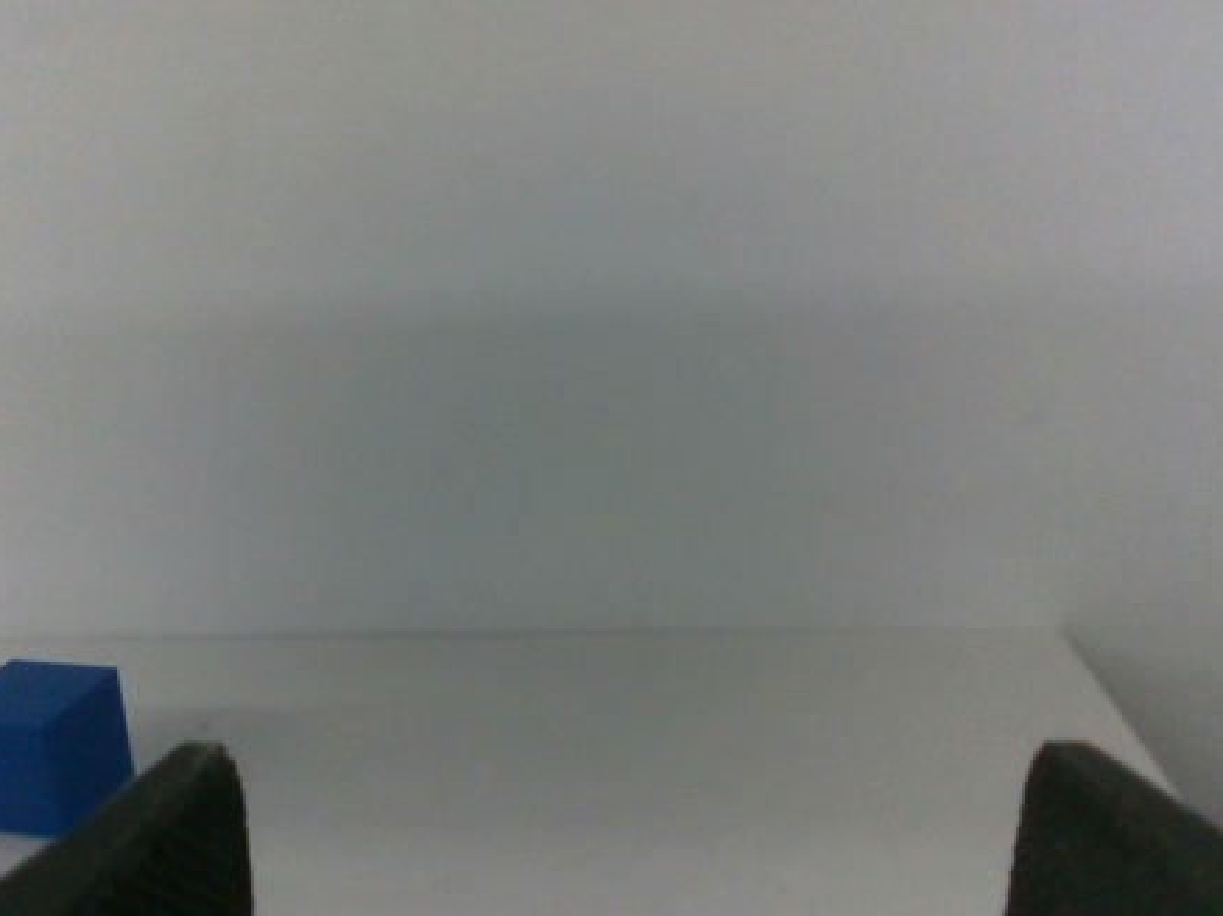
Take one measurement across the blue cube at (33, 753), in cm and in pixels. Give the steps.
Actual span ≈ 7.2 cm
Endpoints: (33, 663), (33, 836)
Span in the image = 836 - 663 = 173 px
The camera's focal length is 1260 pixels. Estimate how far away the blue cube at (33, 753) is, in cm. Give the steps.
Distance from the camera = focal length * actual span / span in the image = 1260 * 7.2 / 173 = 52.4 cm
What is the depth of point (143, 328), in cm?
63.2
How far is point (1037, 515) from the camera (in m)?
0.636
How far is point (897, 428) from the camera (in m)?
0.627
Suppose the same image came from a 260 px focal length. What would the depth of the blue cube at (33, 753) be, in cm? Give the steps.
Distance from the camera = focal length * actual span / span in the image = 260 * 7.2 / 173 = 10.8 cm
